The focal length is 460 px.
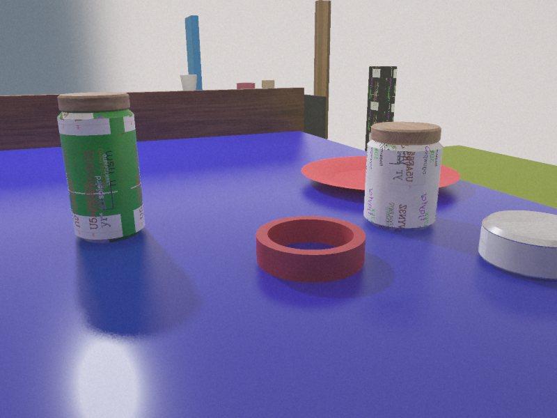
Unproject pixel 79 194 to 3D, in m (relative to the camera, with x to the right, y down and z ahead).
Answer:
(-0.188, -0.014, 0.429)

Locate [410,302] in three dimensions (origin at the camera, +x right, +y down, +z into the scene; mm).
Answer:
(96, 68, 333)

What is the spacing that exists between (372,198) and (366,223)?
1.30 inches

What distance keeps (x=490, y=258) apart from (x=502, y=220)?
38mm

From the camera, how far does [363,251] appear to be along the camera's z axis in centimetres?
38.5

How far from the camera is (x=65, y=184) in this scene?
2.192 ft

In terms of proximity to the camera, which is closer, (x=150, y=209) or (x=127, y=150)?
(x=127, y=150)

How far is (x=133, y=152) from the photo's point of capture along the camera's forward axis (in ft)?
1.453

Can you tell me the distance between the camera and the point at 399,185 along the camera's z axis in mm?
453

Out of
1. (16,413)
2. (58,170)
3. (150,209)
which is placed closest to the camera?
(16,413)

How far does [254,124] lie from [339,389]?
94.8 cm

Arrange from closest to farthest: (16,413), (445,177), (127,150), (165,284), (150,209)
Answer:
(16,413), (165,284), (127,150), (150,209), (445,177)

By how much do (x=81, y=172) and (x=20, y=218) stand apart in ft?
0.522

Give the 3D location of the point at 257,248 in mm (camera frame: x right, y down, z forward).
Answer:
(-18, 34, 394)

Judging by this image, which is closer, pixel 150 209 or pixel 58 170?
pixel 150 209

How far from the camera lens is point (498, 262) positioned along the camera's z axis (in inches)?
14.86

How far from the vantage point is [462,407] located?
0.230 meters

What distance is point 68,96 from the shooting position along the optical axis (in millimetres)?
406

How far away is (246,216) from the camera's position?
52.4 cm

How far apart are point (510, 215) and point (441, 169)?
11.08 inches

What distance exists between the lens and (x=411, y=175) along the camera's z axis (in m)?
0.448

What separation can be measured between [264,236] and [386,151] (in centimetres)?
15.4

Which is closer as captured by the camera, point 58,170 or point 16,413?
point 16,413
